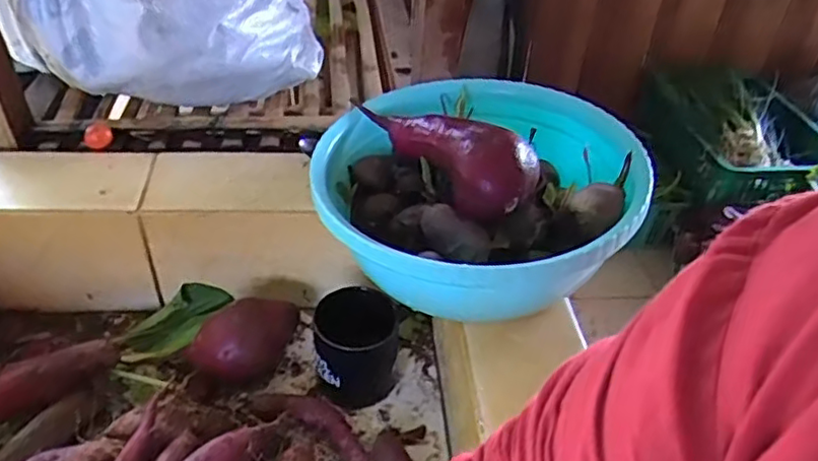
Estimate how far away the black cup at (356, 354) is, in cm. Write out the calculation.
Opposite edges: (356, 286), (356, 409)
Real size: about 12.3 cm
Size in the image = 409 - 286 = 123 px
Focal length: about 650 px
Depth = focal length * real size / size in the image = 650 * 12.3 / 123 = 65.0 cm
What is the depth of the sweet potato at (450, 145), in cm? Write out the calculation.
Opposite edges: (353, 100), (483, 221)
Real size: about 15.9 cm
Size in the image = sqrt((483 - 353)^2 + (221 - 100)^2) = 178 px
Depth = focal length * real size / size in the image = 650 * 15.9 / 178 = 58.1 cm
